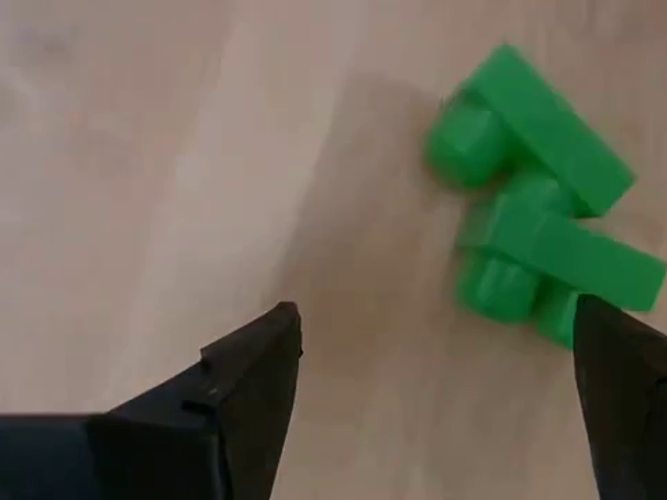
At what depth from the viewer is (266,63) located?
7.07 inches

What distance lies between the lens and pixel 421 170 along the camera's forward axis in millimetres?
182

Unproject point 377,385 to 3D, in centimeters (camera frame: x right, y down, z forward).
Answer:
(1.8, 5.5, 18.1)

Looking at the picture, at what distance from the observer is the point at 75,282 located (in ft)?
0.576

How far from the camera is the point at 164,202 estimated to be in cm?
17.7

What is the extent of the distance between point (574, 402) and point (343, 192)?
0.132 metres

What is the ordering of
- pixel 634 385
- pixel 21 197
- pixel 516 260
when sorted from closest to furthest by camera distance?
pixel 634 385
pixel 516 260
pixel 21 197

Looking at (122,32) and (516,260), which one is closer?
(516,260)

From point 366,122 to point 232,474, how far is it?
0.146 m

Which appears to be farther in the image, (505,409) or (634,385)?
(505,409)

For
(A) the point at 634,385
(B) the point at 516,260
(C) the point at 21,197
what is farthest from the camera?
(C) the point at 21,197

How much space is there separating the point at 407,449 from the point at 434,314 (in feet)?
0.184

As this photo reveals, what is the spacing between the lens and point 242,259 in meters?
0.179

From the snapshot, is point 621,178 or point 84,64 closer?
point 621,178

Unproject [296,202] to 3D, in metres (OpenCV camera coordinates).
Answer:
(-0.014, -0.019, 0.180)

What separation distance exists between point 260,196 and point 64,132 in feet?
0.254

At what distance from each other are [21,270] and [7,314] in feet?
0.057

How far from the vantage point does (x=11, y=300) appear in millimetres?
175

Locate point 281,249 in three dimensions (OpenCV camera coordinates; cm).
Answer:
(-2.0, 0.0, 17.9)

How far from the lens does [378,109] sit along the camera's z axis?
182mm

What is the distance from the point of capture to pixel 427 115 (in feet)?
0.599

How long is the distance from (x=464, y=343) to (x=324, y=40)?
0.444 ft

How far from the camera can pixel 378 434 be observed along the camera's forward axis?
181mm
